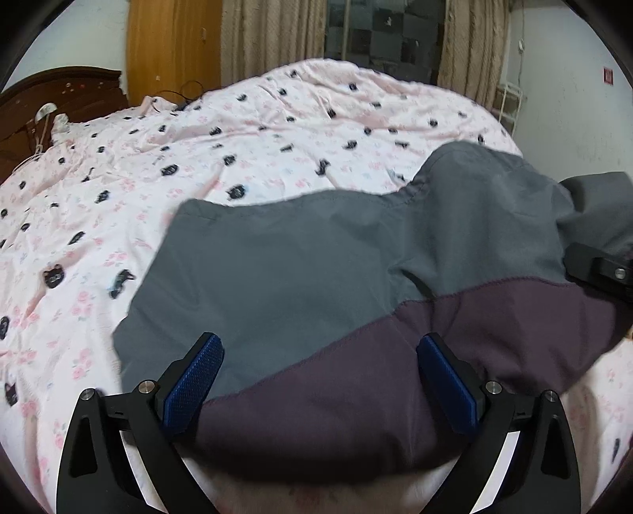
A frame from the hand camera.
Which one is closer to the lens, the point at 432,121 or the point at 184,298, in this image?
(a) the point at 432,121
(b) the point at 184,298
(b) the point at 184,298
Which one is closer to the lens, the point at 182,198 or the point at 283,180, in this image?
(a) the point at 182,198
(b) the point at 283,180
(a) the point at 182,198
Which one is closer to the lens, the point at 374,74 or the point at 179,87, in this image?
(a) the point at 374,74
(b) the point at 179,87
(a) the point at 374,74
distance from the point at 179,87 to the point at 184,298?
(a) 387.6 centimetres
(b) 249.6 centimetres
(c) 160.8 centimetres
(c) 160.8 centimetres
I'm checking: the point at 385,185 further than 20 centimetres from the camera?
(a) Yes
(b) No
(a) Yes
